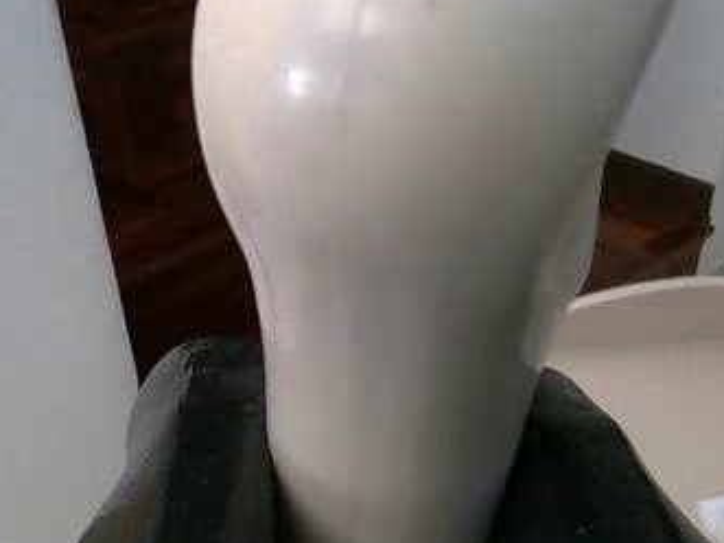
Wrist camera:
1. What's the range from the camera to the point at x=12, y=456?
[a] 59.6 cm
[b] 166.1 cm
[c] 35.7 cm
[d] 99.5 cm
a
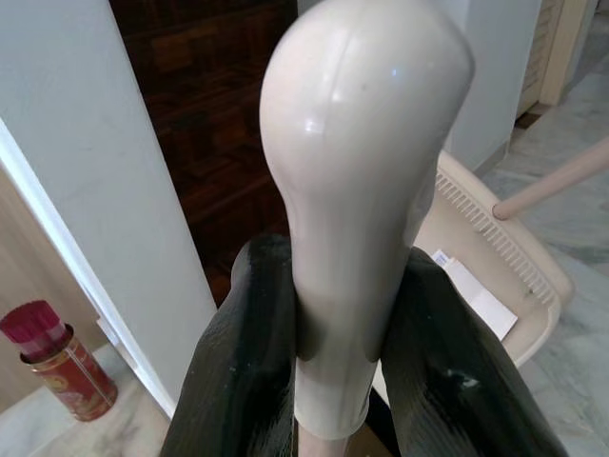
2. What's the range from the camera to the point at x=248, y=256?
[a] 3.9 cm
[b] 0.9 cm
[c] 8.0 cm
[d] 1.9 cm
c
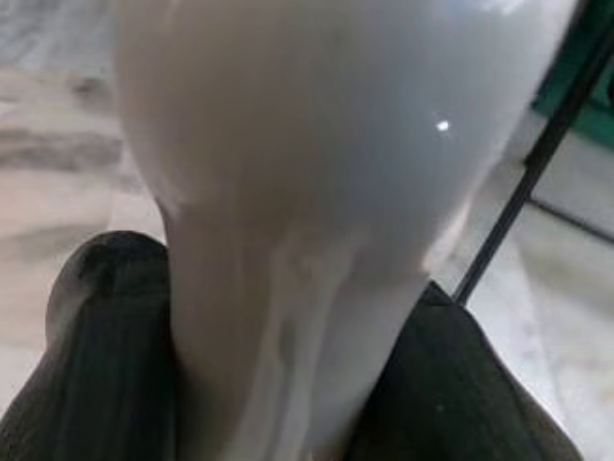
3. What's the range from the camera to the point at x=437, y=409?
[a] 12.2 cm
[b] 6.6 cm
b
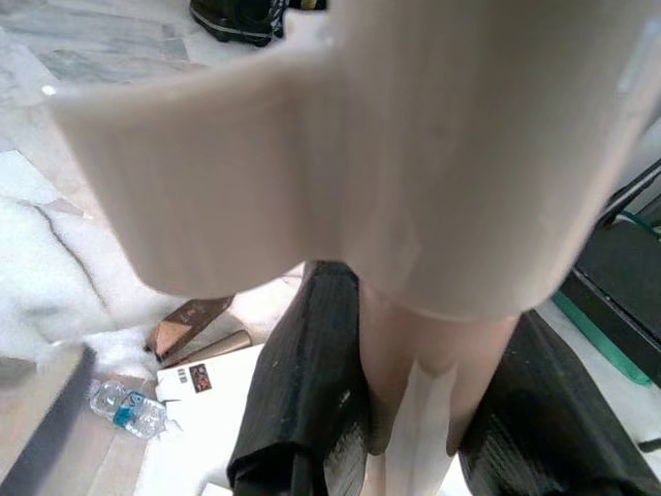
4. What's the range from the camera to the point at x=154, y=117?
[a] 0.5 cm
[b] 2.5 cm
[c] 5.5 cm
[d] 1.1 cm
c
